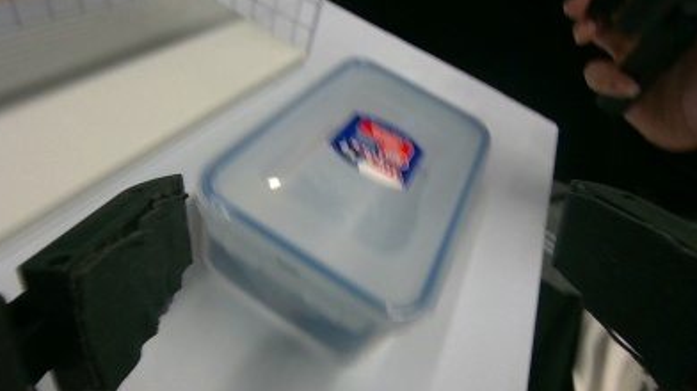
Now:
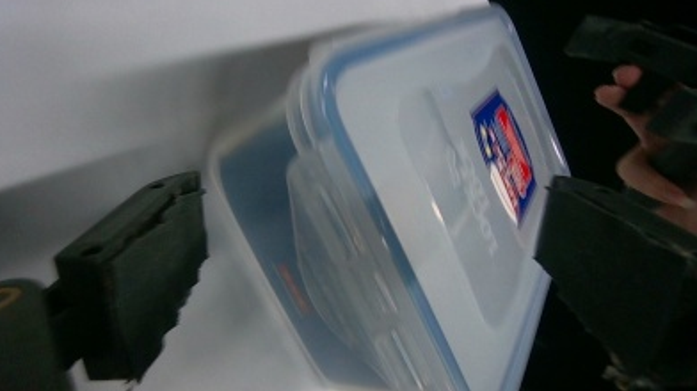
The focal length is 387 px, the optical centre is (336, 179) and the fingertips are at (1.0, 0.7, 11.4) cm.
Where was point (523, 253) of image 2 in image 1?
[416, 204]
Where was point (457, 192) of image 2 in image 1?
[331, 198]
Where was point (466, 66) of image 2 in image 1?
[323, 114]
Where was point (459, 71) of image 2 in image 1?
[316, 122]
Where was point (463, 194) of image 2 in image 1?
[336, 197]
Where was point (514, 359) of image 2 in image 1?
[439, 265]
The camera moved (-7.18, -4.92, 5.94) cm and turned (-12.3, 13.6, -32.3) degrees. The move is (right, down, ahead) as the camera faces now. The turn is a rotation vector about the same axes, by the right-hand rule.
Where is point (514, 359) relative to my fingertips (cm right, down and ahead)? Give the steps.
Match in image 1: (439, 265)
Lens distortion: small
Without the rotation = (439, 265) rotated by (12.3, -13.6, 32.3) degrees = (312, 198)
Disparity in x = 312 − 514 = -202 px
Pixels from centre = 312 − 336 = -24 px
Depth = (focal length × move right − pixels from centre × move ahead) / disparity = (387 × (-7.18) − (-24) × 5.94) / (-202) = (-2778.66 − (-142.56)) / (-202) = -2636.1 / (-202) = 13.0 cm
Right of the camera = (x − centre x) × depth / focal length = (514 − 336) × 13.0 / 387 = 6.0 cm
Down from the camera = (y − centre y) × depth / focal length = (359 − 179) × 13.0 / 387 = 6.0 cm
Offset = (right, down, depth) − fingertips = (6.0, 6.0, 13.0) − (1.0, 0.7, 11.4) = (5.0, 5.3, 1.6) cm
Between the fingers? no
